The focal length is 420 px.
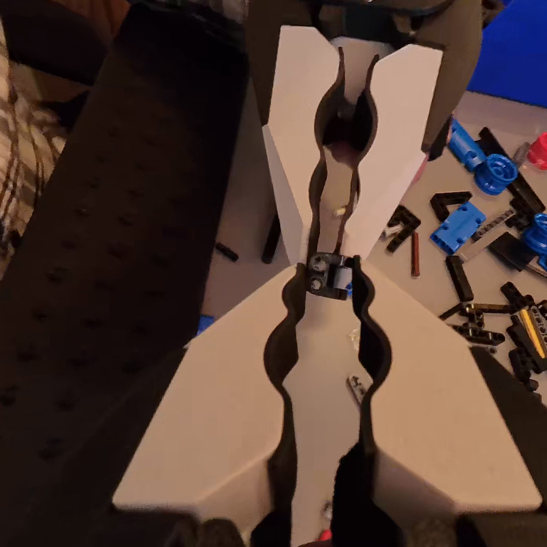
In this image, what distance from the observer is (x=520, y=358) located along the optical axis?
0.271m

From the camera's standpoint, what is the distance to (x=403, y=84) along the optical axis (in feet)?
0.526

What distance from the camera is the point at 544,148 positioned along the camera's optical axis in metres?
0.377

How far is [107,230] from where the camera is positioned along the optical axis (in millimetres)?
257

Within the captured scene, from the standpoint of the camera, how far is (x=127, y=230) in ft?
0.849

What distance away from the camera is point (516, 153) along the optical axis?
0.386 metres

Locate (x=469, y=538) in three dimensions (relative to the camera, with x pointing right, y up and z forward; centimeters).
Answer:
(2.9, -4.0, 5.5)

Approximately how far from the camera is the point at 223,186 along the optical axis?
0.298 metres

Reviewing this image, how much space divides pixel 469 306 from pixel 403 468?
0.256 meters

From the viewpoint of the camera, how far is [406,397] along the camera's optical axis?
7.7 centimetres

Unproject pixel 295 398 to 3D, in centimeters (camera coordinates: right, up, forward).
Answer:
(1.5, -7.5, 24.2)

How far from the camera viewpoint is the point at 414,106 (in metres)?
0.158

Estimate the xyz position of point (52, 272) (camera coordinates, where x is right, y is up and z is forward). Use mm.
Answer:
(-114, -1, 240)
